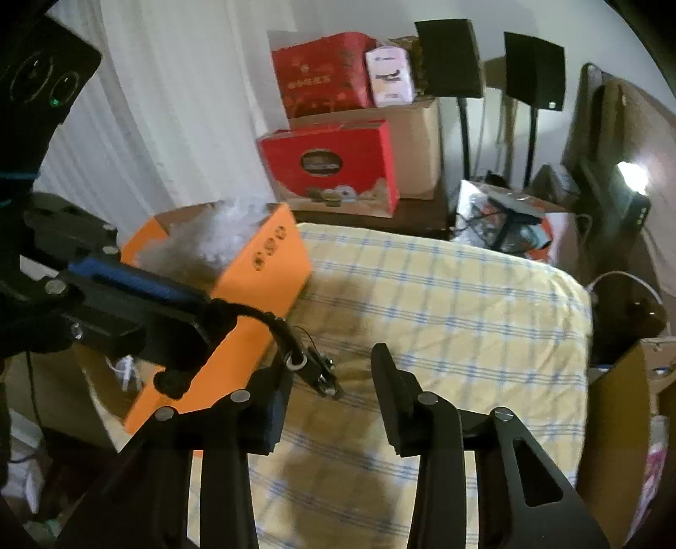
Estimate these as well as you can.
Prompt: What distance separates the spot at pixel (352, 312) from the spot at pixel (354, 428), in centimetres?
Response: about 11.4 cm

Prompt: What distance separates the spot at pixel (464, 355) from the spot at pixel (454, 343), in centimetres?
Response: about 1.5 cm

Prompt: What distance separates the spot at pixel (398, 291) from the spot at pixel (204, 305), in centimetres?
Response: about 21.7 cm

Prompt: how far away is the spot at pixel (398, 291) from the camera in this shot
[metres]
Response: about 0.260 m

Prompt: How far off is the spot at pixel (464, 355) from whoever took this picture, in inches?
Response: about 7.7 in

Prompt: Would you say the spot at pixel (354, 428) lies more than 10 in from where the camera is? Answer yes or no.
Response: no

